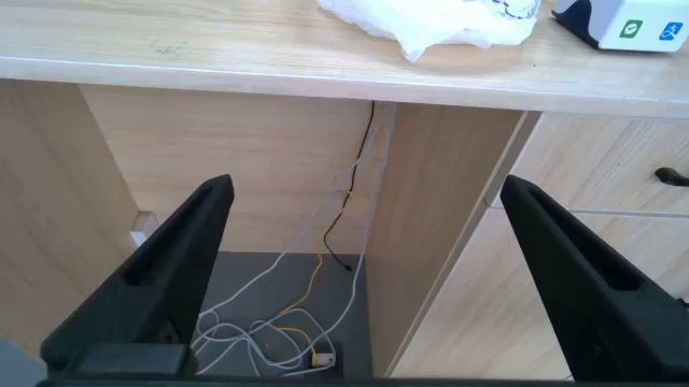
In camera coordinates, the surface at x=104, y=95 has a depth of 843 mm.
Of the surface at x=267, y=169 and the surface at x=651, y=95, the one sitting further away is the surface at x=267, y=169.
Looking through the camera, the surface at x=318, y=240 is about 1240 mm away.
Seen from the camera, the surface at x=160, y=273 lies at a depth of 85 mm.
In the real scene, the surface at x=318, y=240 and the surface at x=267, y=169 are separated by 346 mm, point to point.
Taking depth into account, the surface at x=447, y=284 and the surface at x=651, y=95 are 335 mm apart.
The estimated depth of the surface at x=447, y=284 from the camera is 541 mm.
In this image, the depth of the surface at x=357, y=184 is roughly 1045 mm.
